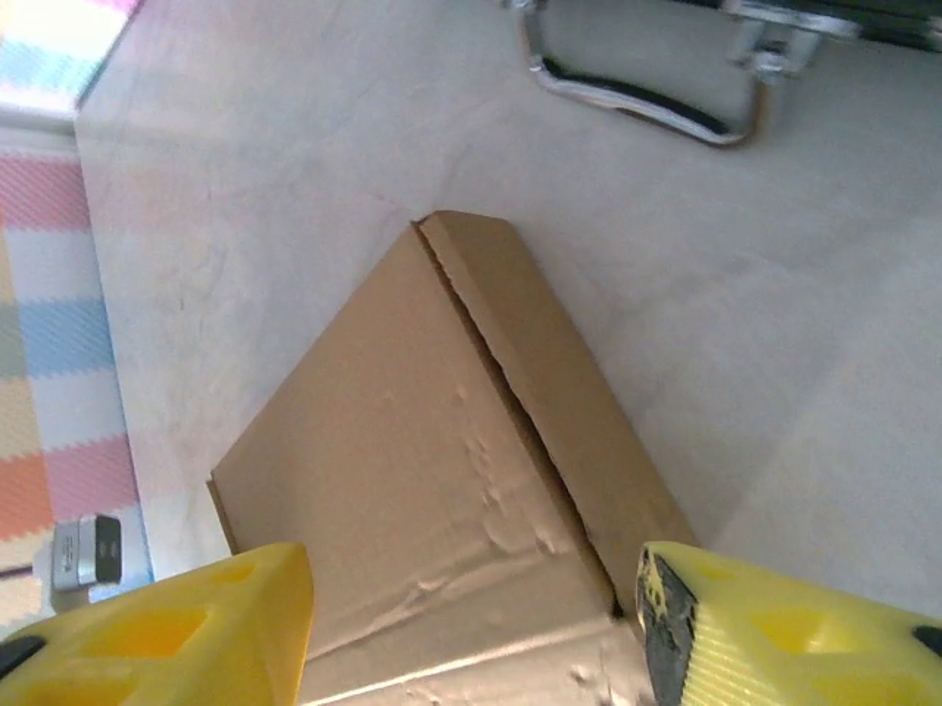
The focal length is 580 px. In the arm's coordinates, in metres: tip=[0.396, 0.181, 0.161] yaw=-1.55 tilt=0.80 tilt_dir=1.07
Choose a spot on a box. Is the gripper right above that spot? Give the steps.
Box: pixel (427, 515)
Going straight down, the gripper lands at: (750, 424)
Gap right in the picture ≈ -0.107 m
Gap up in the picture ≈ -0.043 m
Picture right, in the arm's axes = (cos(yaw), sin(yaw)) = (cos(-1.55), sin(-1.55)) = (0.021, -1.000)
Picture up, in the arm's axes = (-sin(yaw), cos(yaw)) = (1.000, 0.021)
Move = gap right · picture right + gap up · picture up = -0.107 · (0.021, -1.000) + (-0.043) · (1.000, 0.021) = (-0.045, 0.106) m
Target = tip + move = (0.396, 0.181) + (-0.045, 0.106) = (0.351, 0.287) m
Distance to move = √((-0.045)² + 0.106²) = 0.115 m
Lined up (within 0.02 m)? 0.115 ≥ 0.02, so no
